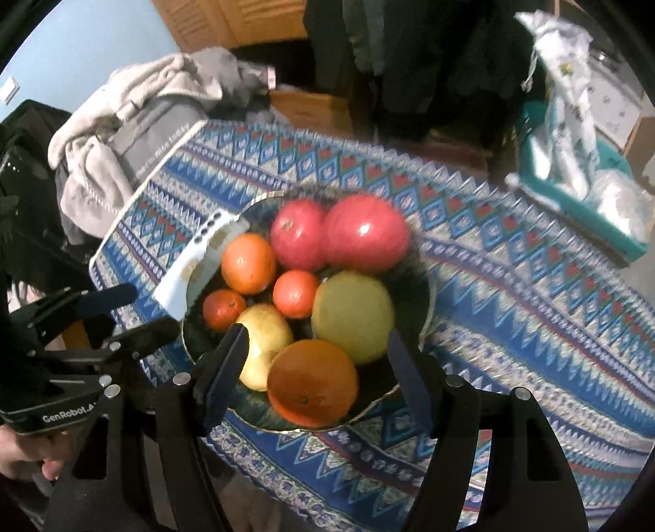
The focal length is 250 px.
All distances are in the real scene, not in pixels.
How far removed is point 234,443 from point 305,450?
0.235 ft

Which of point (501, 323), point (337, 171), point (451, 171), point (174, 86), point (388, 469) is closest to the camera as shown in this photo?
point (388, 469)

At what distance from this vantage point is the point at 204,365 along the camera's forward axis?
0.262 ft

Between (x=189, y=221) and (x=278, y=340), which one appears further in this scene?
(x=189, y=221)

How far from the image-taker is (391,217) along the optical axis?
0.616 feet

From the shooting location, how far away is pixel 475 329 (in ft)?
0.65

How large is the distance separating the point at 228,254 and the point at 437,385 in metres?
0.23

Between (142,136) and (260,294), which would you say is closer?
(260,294)

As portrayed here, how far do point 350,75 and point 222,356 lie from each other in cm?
57.7

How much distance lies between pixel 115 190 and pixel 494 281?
2.022ft

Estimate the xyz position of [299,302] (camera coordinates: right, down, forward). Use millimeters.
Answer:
(-25, 33, 227)

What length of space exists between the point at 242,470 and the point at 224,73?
848mm

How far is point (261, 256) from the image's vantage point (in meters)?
0.25

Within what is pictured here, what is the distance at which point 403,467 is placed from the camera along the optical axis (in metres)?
0.16

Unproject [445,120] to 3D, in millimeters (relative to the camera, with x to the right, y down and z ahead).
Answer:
(353, -425, 602)

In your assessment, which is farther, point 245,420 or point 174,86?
point 174,86

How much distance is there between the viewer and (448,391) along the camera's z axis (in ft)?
0.22

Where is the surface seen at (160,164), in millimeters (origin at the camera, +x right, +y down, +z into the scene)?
(-340, -209, 408)

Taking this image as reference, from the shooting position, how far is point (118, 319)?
27.9cm

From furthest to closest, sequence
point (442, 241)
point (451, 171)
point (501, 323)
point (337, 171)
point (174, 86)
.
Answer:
point (174, 86) → point (337, 171) → point (451, 171) → point (442, 241) → point (501, 323)

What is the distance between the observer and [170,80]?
344 mm

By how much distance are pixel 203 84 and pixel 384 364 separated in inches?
26.74

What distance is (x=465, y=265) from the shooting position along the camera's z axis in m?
0.22
